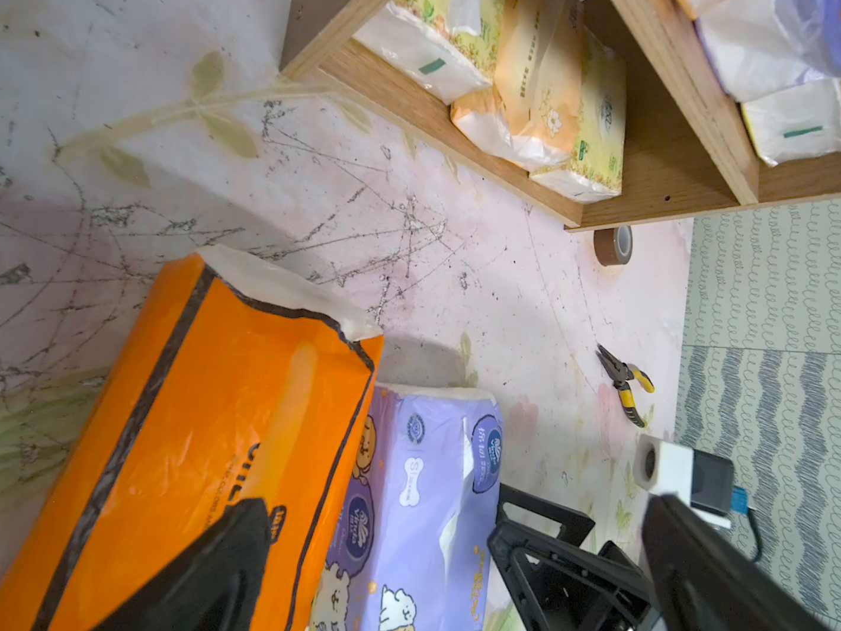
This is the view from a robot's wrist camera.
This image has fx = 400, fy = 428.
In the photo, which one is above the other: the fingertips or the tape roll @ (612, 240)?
the tape roll @ (612, 240)

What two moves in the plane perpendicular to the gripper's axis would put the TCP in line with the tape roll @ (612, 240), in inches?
right by 7.3, then down by 2.9

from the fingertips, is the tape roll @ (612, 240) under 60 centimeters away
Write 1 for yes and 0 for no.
1

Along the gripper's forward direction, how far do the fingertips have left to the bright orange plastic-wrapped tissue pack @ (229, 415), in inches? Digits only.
1.7

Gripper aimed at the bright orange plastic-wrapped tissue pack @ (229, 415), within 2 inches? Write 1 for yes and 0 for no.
0

